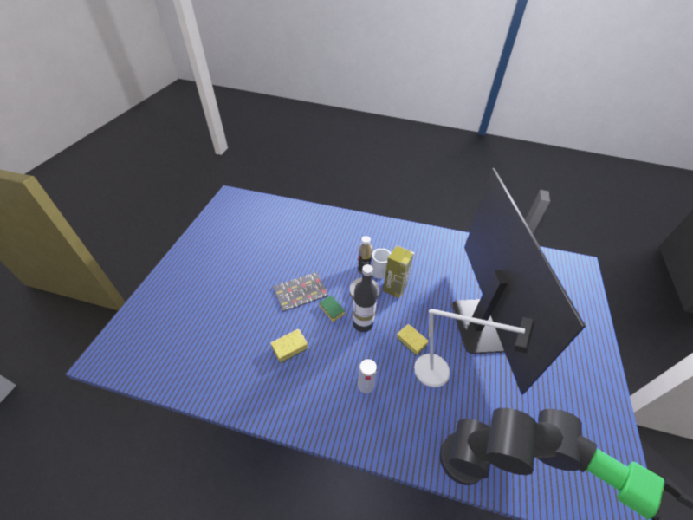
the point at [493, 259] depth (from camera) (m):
1.2
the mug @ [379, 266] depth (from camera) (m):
1.4
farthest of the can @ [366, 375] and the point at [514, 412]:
can @ [366, 375]
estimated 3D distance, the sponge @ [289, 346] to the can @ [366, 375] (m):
0.3
